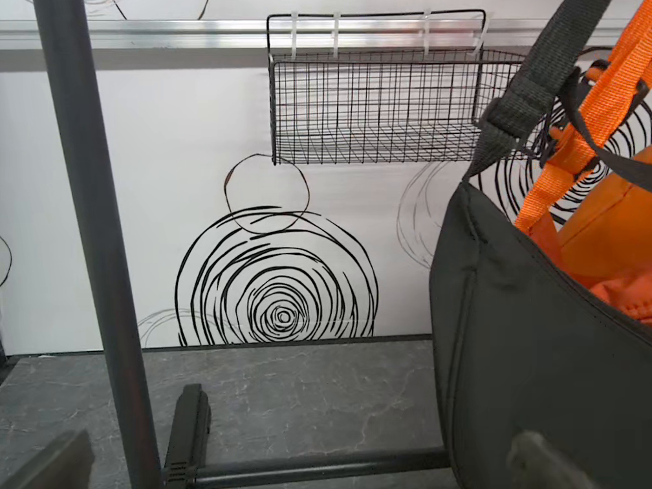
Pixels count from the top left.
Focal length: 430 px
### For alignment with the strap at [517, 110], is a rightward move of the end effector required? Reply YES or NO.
YES

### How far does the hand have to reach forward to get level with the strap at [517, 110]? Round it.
Around 16 centimeters to go.

